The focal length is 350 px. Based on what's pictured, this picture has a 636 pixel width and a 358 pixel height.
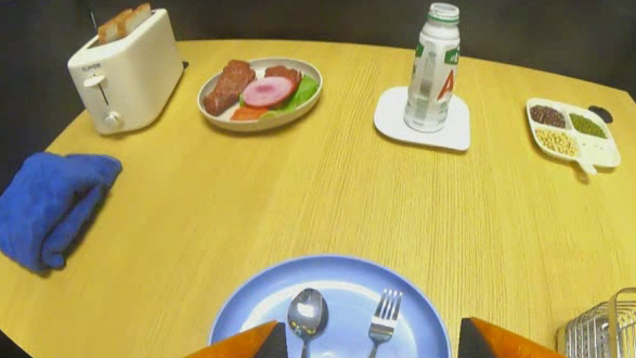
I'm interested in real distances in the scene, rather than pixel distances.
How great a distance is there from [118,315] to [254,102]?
1.221ft

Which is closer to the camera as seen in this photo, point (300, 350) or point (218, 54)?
point (300, 350)

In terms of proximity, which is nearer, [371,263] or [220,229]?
[371,263]

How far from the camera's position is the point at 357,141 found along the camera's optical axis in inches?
18.92

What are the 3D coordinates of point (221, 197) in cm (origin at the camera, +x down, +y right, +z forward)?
(2.5, -11.6, 41.4)

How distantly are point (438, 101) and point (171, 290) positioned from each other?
16.46 inches

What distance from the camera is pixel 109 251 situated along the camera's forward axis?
363 millimetres

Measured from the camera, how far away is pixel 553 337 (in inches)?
10.02

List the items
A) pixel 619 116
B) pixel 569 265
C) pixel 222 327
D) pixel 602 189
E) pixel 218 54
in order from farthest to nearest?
pixel 218 54
pixel 619 116
pixel 602 189
pixel 569 265
pixel 222 327

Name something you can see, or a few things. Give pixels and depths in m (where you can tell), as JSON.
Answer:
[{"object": "small divided tray", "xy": [573, 133], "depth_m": 0.448}, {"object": "white coaster", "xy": [450, 136], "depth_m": 0.473}, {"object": "blue cloth", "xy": [50, 207]}, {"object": "bottle", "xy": [433, 67], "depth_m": 0.411}, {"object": "toaster", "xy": [125, 72], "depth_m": 0.417}, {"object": "wooden table", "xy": [480, 215], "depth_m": 0.375}]

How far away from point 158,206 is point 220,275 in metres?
0.14

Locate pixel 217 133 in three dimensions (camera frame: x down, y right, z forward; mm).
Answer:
(-75, -150, 506)

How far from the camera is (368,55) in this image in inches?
26.63

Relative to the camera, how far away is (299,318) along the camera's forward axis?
0.28 metres

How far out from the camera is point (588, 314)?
0.718 ft

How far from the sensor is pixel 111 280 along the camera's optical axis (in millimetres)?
334

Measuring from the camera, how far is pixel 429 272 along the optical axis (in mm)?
328

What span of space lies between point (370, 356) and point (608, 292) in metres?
0.28
